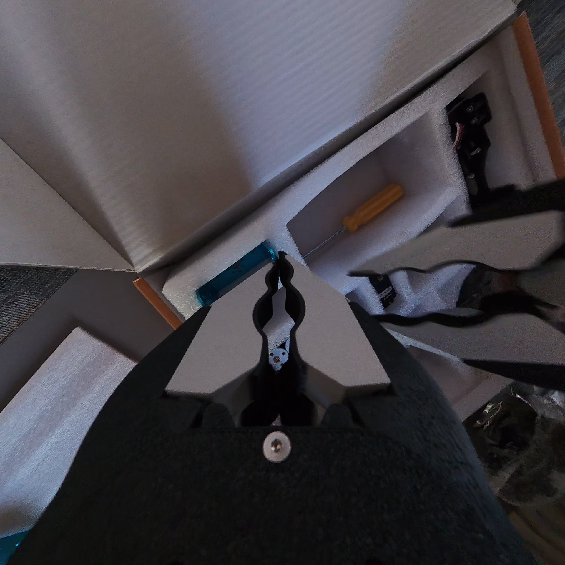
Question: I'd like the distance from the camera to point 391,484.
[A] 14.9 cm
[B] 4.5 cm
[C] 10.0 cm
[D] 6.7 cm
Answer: [B]

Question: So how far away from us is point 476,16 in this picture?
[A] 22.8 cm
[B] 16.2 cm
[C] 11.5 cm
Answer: [B]

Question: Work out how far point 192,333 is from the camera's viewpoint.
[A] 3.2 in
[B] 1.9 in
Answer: [A]

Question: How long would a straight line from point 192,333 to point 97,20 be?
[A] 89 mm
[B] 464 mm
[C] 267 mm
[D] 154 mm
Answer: [D]

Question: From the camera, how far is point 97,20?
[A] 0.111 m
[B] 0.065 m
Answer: [A]

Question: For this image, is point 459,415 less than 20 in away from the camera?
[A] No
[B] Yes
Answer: [B]

